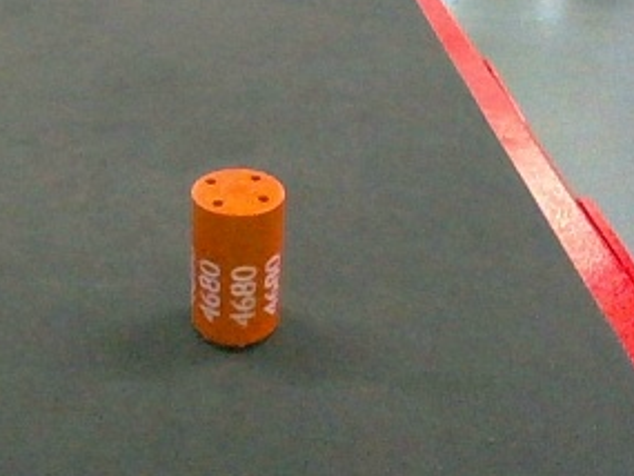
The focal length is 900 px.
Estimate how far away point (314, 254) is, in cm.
52.0
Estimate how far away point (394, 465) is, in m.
0.374
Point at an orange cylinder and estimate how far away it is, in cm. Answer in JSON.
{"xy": [241, 259], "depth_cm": 41.5}
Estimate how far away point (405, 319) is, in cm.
46.4
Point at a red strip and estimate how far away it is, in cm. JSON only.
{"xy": [577, 250], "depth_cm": 52.7}
